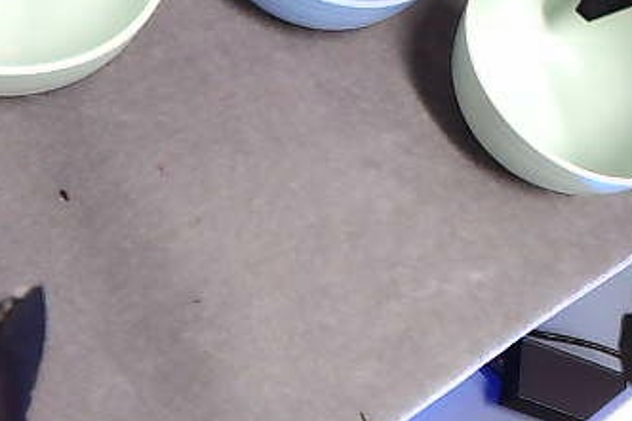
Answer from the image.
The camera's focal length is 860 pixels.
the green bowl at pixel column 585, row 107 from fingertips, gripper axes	Right by 6 inches, then down by 3 inches, then forward by 14 inches
